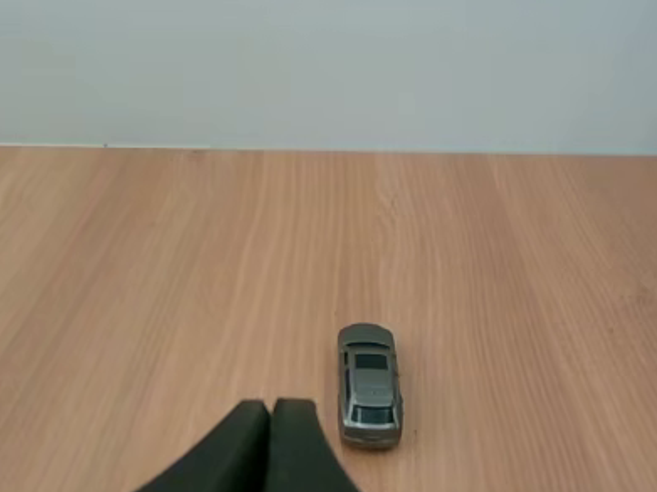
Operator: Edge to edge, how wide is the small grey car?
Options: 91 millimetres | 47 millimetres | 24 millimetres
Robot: 24 millimetres
